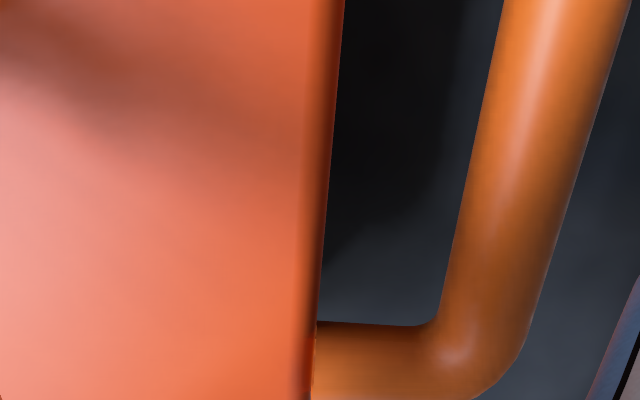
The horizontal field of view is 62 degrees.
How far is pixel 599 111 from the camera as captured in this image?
0.120m

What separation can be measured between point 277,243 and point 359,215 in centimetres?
4.7

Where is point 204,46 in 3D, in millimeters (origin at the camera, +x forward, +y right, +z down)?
(74, -16, -21)

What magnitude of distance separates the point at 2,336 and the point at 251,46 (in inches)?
2.79

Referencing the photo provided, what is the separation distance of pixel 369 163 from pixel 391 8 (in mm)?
35

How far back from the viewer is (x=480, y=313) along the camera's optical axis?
8.8cm

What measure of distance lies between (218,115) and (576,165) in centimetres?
5.3

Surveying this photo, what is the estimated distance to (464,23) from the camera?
111mm

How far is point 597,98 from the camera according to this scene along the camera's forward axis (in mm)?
73

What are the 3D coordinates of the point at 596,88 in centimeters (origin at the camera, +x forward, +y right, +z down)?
(7.2, 3.7, -1.5)

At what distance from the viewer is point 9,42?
0.074 metres

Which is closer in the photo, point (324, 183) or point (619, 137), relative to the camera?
point (324, 183)

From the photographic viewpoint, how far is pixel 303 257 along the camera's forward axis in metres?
0.090

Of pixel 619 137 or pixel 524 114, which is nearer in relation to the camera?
pixel 524 114

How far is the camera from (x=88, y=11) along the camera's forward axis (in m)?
0.072

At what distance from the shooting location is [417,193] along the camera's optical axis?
5.08 inches

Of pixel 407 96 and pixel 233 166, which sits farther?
pixel 407 96

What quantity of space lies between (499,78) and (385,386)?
0.182ft

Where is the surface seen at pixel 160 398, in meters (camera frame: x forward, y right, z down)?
(0.104, -0.031, 0.039)

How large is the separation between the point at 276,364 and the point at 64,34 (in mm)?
66

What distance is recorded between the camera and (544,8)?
67 millimetres
